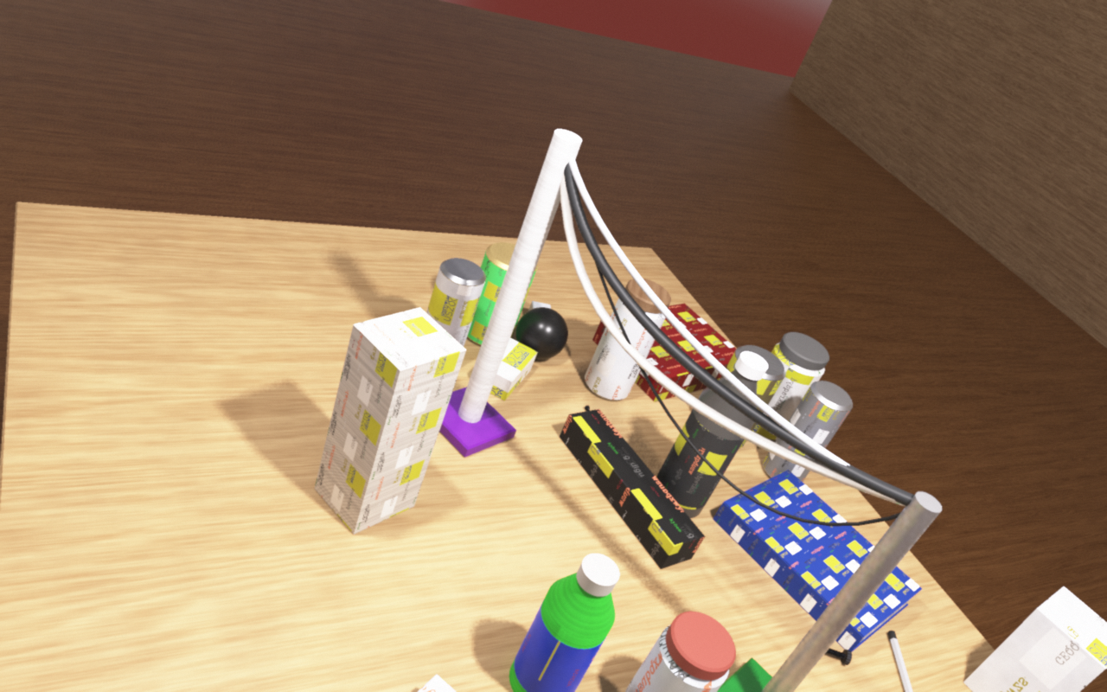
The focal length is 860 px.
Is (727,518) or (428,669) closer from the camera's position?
(428,669)

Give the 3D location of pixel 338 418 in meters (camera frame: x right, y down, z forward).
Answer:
(-0.189, 0.064, 0.761)

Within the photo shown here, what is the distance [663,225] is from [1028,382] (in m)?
1.532

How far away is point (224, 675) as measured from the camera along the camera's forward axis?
25.45 inches

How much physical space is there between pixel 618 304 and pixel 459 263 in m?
0.197

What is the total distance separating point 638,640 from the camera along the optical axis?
798 millimetres

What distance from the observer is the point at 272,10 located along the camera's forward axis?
3.956m

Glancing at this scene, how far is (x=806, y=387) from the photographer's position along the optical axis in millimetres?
1077

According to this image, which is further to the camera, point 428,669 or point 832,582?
point 832,582

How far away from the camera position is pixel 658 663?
68.6 centimetres

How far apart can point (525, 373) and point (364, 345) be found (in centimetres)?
37.2

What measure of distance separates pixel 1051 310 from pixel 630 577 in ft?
13.068

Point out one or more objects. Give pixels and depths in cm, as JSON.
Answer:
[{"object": "box", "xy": [513, 368], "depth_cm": 102.2}, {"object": "can", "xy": [814, 423], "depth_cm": 100.5}]

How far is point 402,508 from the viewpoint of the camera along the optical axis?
0.826 metres

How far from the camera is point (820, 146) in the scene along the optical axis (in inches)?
200.96

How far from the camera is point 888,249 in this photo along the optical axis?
4.046m

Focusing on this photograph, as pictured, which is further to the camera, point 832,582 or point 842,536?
point 842,536

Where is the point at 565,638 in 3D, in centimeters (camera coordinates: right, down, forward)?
(0.9, 22.2, 65.7)
